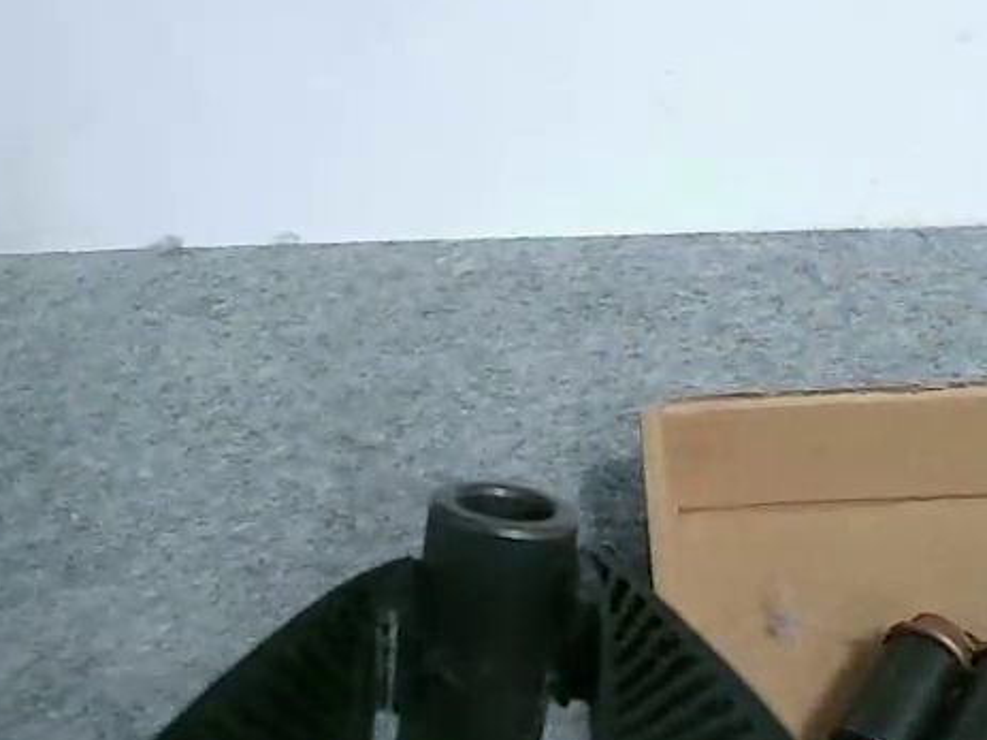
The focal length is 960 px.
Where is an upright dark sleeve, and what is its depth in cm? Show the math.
Pixel: (487, 634)
Edge pixels: (400, 615), (561, 664)
Size in the image = sqrt((561 - 400)^2 + (664 - 615)^2) = 168 px
Actual size ≈ 2.1 cm
Distance from the camera = focal length * actual size / size in the image = 960 * 2.1 / 168 = 12.0 cm
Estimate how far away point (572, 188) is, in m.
0.45
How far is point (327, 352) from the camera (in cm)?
39.0
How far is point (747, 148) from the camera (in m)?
0.43
